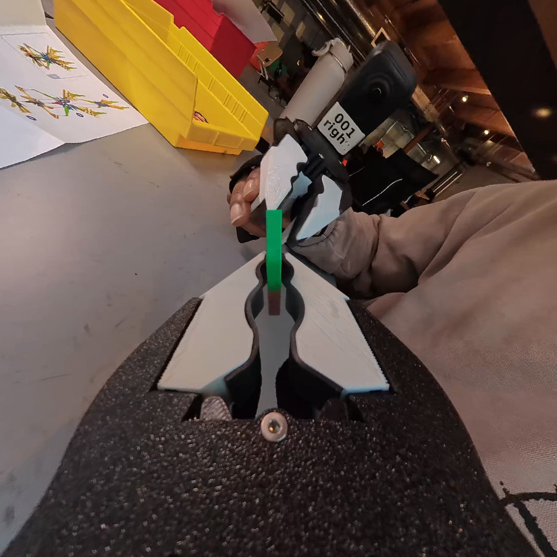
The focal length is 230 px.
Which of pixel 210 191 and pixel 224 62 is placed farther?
pixel 224 62

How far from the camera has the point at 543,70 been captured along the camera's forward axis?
2.871m

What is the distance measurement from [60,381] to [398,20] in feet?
24.892

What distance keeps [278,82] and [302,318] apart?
5.036 meters

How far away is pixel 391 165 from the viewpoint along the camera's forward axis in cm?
136.0

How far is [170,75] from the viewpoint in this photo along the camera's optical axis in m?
0.309

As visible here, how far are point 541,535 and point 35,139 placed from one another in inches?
19.21

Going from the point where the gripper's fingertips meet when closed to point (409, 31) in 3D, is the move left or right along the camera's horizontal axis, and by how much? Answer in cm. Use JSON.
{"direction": "right", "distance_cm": 269.0}

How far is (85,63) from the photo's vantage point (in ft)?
1.159

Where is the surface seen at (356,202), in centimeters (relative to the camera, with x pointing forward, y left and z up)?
(127.8, -42.4, 41.6)

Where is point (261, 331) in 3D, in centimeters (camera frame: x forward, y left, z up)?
(24.3, 1.7, -5.5)

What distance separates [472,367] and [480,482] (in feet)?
0.768

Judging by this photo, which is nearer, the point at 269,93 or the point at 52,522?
the point at 52,522

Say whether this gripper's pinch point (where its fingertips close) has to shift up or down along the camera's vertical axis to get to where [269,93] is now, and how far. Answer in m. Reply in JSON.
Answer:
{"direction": "up", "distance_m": 0.830}

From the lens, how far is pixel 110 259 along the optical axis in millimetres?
188

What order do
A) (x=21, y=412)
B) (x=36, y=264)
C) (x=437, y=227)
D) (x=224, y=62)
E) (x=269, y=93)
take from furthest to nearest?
(x=269, y=93) > (x=224, y=62) > (x=437, y=227) > (x=36, y=264) > (x=21, y=412)

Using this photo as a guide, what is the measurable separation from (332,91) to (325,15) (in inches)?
251.47

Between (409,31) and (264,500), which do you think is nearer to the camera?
(264,500)

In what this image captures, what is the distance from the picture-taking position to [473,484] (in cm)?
4.7

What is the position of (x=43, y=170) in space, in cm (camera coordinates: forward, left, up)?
(19.9, 20.0, 9.2)

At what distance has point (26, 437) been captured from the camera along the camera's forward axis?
0.357 ft

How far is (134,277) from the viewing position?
7.54 inches

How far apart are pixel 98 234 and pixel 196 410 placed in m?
0.198

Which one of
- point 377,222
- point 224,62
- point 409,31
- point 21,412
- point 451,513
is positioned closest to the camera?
point 451,513

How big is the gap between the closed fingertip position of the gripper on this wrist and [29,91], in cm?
33.0

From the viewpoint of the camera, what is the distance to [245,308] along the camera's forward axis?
91mm

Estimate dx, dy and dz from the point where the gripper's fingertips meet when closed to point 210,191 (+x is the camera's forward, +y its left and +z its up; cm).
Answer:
(19.8, 10.2, 11.6)
